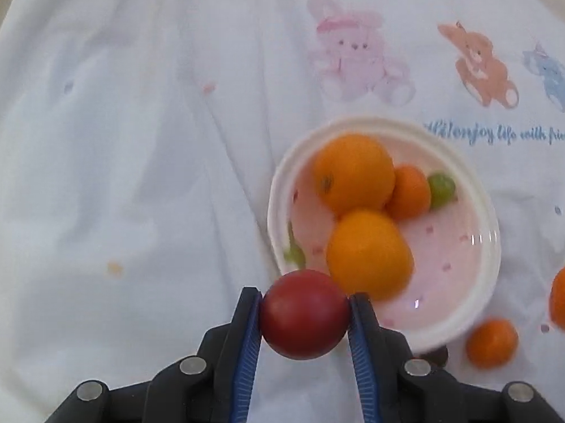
Input: Using a depth slice that isolates whichever of the green fruit near (441, 183) and the large red fruit near (306, 313) is nearer, would the slice contain the large red fruit near (306, 313)?
Output: yes
Input: Looking at this photo, which side of the large red fruit near (306, 313) holds the green fruit near (441, 183), left or right?
Output: right
Input: Would a coin placed midway between the green fruit near (441, 183) and the large red fruit near (306, 313) be on the left of the large red fruit near (306, 313) in the photo?
Output: no
Input: If the two were slid sideways, each keeping its distance from the camera, until they overlapped in the picture, which of the large red fruit near (306, 313) or the green fruit near (441, 183) would be on top?
Output: the large red fruit
